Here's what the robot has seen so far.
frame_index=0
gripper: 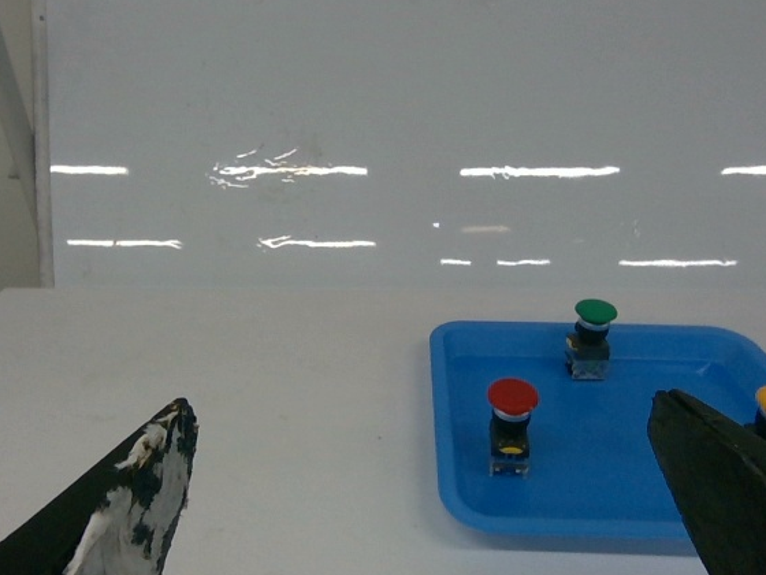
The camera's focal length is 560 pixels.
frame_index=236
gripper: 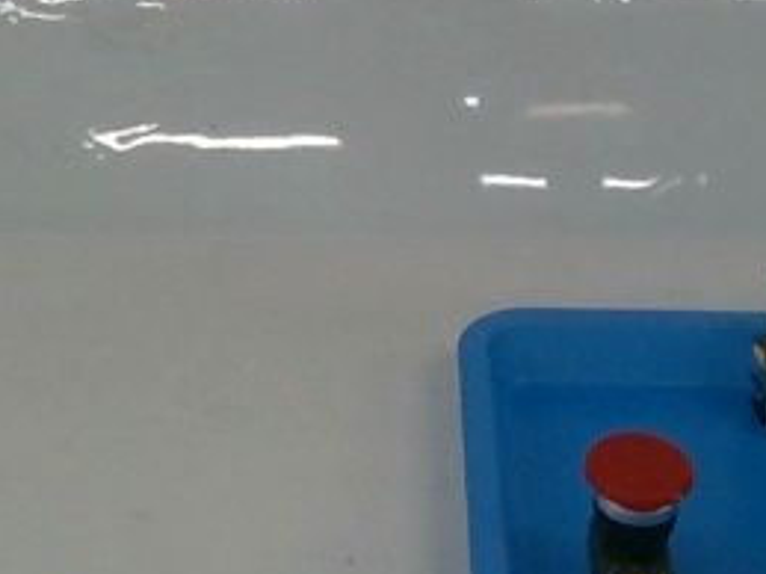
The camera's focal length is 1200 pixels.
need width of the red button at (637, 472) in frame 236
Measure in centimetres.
3.5
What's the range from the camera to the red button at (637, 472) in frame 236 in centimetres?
41.3
